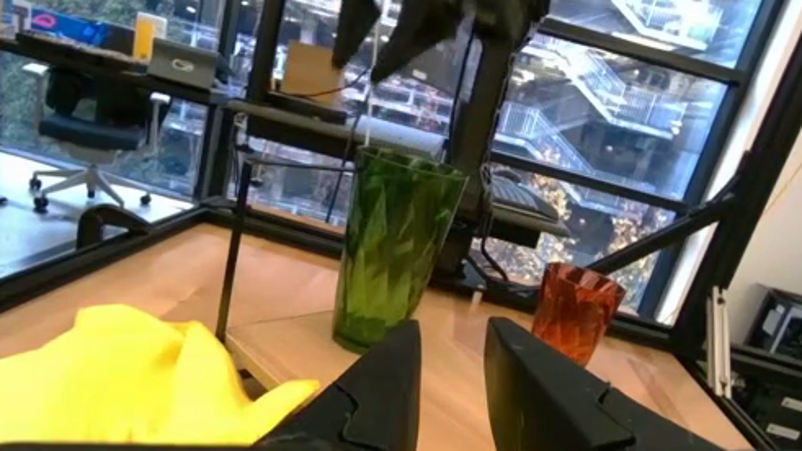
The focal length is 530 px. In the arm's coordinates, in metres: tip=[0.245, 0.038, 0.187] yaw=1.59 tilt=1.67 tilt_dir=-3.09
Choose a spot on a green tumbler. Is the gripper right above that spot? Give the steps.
Green tumbler: pixel (405, 185)
Spot straight below the gripper: below the picture
Offset right in the picture: about -0.007 m
Offset up in the picture: about 0.295 m
Picture right, in the arm's axes = (cos(yaw), sin(yaw)) = (cos(1.59), sin(1.59)) = (-0.019, 1.000)
Picture up, in the arm's axes = (-sin(yaw), cos(yaw)) = (-1.000, -0.019)
Move = offset right * picture right + offset up * picture up = -0.007 * (-0.019, 1.000) + 0.295 * (-1.000, -0.019) = (-0.295, -0.013) m
New position = tip + move = (0.245, 0.038) + (-0.295, -0.013) = (-0.050, 0.025) m
Distance to move = sqrt((-0.295)^2 + (-0.013)^2) = 0.295 m
Lined up (within 0.02 m)? 0.295 >= 0.02, so no
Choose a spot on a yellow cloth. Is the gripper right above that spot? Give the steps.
Yellow cloth: pixel (133, 379)
Spot straight below the gripper: below the picture
Offset right in the picture: about -0.144 m
Offset up in the picture: about 0.199 m
Picture right, in the arm's axes = (cos(yaw), sin(yaw)) = (cos(1.59), sin(1.59)) = (-0.019, 1.000)
Picture up, in the arm's axes = (-sin(yaw), cos(yaw)) = (-1.000, -0.019)
Move = offset right * picture right + offset up * picture up = -0.144 * (-0.019, 1.000) + 0.199 * (-1.000, -0.019) = (-0.196, -0.148) m
New position = tip + move = (0.245, 0.038) + (-0.196, -0.148) = (0.049, -0.110) m
Distance to move = sqrt((-0.196)^2 + (-0.148)^2) = 0.246 m
Lined up (within 0.02 m)? 0.246 >= 0.02, so no
